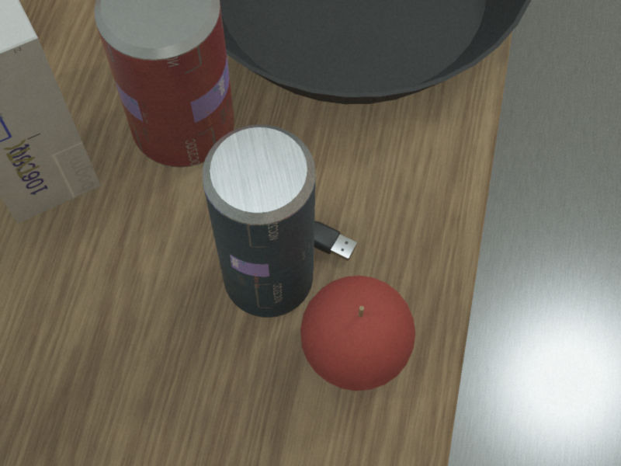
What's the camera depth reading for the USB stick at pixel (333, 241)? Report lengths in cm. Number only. 55.2
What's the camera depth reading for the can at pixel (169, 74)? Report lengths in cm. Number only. 48.8
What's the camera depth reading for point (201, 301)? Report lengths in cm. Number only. 54.5
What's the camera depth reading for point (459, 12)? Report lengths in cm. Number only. 63.0
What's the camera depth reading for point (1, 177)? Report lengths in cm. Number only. 51.7
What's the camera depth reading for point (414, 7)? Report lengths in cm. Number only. 63.1
